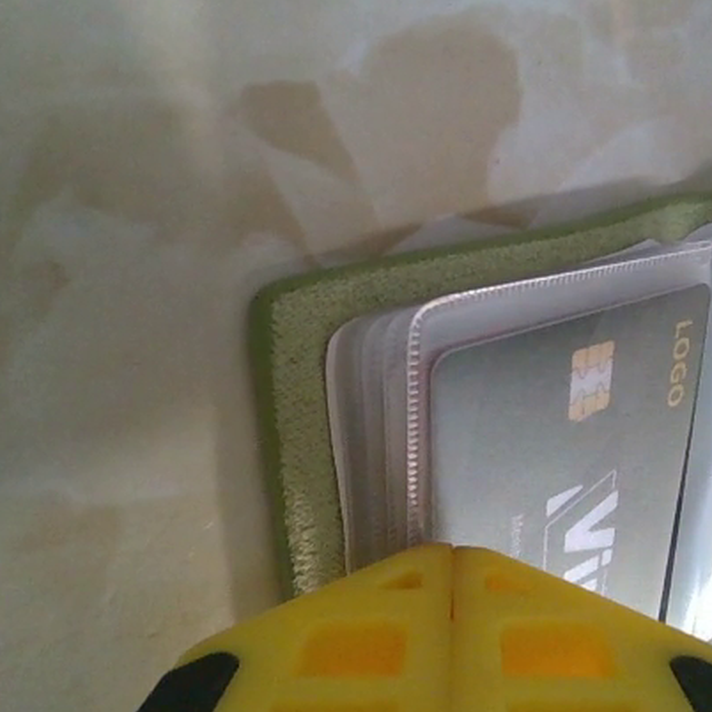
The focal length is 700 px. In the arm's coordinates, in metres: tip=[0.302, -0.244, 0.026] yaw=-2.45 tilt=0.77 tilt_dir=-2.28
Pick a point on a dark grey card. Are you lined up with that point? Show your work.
Dark grey card: at (574, 448)
Where the gripper would land if lowered vertically: (397, 543)
Error right in the image ≈ 0.022 m
Error up in the image ≈ 0.013 m
Image right, in the arm's axes = (cos(yaw), sin(yaw)) = (cos(-2.45), sin(-2.45)) = (-0.770, -0.638)
Image up, in the arm's axes = (-sin(yaw), cos(yaw)) = (0.638, -0.770)
Move = error right × image right + error up × image up = 0.022 × (-0.770, -0.638) + 0.013 × (0.638, -0.770) = (-0.009, -0.024) m
New position = tip + move = (0.302, -0.244) + (-0.009, -0.024) = (0.293, -0.268) m
Distance to move = √((-0.009)² + (-0.024)²) = 0.026 m
Lined up (within 0.02 m)? 0.026 ≥ 0.02, so no
